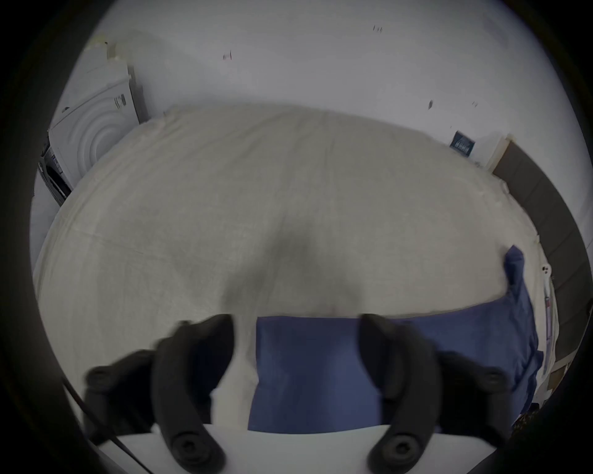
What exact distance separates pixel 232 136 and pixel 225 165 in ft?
0.456

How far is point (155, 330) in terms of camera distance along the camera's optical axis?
12.2 cm

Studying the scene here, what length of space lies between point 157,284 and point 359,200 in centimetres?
28.1

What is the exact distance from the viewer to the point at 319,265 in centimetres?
17.9

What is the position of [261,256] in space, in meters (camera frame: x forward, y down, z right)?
(0.180, 0.020, -0.038)

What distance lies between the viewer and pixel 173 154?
301mm

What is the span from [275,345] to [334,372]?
60 mm

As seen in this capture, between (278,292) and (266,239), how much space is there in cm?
6.1

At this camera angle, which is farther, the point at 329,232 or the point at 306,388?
the point at 329,232

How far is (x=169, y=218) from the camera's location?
19.9 centimetres

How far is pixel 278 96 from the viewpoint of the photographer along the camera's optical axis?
0.636 meters

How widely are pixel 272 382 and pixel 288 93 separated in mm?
932

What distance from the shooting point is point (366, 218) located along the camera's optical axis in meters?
0.222

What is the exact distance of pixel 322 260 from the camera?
182 millimetres

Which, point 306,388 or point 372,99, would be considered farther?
point 372,99

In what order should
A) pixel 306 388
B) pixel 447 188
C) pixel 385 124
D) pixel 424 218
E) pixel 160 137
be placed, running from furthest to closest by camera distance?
pixel 385 124, pixel 160 137, pixel 447 188, pixel 424 218, pixel 306 388

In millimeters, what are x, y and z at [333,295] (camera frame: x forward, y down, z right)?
(162, 56, 35)

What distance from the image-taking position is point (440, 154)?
47.2 centimetres

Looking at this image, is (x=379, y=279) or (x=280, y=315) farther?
(x=379, y=279)

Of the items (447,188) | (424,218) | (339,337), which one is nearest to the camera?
(339,337)

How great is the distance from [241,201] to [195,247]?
86 millimetres

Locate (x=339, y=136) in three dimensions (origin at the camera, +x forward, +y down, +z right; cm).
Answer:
(38.9, -25.8, 10.8)

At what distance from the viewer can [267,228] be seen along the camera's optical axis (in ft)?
0.656
